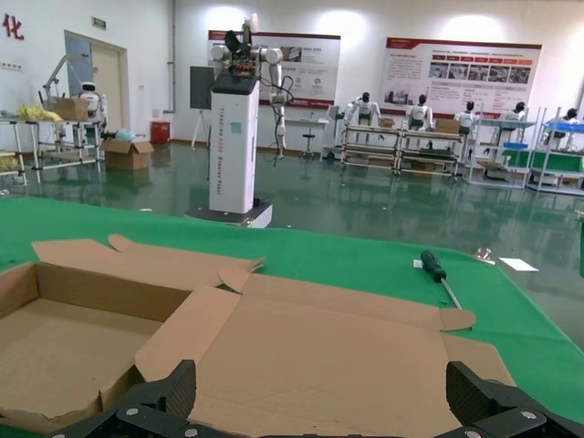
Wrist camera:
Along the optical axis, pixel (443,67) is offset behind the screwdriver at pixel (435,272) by 545 cm.
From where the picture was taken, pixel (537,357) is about 45 cm away.
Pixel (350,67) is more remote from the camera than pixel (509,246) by 311 cm.
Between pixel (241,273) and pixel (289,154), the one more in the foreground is pixel (241,273).
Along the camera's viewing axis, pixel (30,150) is 452 cm out.
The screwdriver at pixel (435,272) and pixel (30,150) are 540 cm apart.
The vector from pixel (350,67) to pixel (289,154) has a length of 192 cm.
